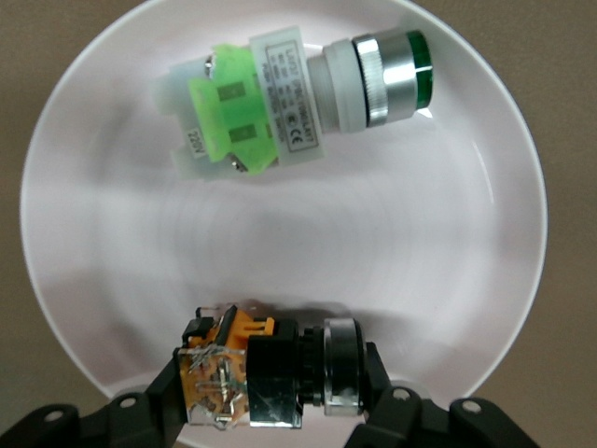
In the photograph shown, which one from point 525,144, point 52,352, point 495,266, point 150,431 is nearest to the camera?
point 150,431

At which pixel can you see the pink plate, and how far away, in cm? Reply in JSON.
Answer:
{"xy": [465, 280], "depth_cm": 14.4}

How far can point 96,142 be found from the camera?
0.129 m

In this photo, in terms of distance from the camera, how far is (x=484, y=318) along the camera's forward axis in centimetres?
14.1

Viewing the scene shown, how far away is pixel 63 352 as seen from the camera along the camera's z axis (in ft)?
0.535

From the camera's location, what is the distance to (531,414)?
0.550ft

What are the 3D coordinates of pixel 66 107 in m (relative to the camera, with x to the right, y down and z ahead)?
(-0.075, -0.038, 0.115)

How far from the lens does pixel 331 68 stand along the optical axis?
0.101m

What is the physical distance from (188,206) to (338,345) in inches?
3.01

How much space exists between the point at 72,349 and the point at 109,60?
0.109m

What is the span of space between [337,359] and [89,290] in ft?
0.336

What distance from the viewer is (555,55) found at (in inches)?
4.83

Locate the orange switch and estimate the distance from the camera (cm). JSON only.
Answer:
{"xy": [267, 368], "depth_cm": 12.2}

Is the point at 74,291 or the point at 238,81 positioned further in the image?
the point at 74,291

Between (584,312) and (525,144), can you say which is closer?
(525,144)

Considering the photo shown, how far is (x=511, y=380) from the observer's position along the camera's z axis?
0.162 meters

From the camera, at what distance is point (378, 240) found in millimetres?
143

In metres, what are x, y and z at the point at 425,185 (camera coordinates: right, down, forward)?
(0.047, -0.015, 0.135)

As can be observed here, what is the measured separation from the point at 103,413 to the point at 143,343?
46 mm
